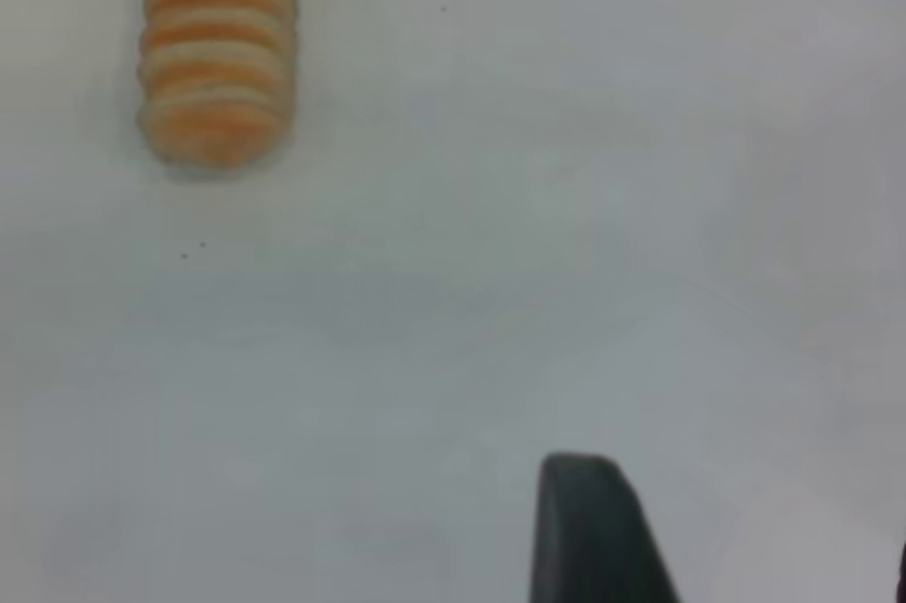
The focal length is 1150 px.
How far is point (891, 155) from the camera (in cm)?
48.6
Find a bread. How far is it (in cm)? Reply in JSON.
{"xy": [219, 40], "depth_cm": 45.8}
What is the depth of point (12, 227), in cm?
46.8
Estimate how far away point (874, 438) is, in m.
0.433
